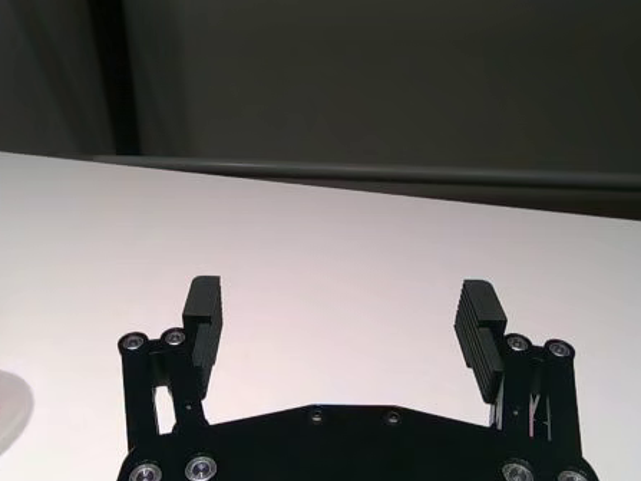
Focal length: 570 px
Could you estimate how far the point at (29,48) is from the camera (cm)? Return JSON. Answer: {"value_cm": 72.1}
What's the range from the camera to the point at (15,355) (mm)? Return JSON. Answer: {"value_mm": 302}
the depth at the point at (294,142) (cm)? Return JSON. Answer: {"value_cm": 95.2}
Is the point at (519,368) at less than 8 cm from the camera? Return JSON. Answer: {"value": false}
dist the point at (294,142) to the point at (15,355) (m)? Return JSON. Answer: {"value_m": 0.699}
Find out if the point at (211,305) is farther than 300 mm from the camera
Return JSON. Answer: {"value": false}
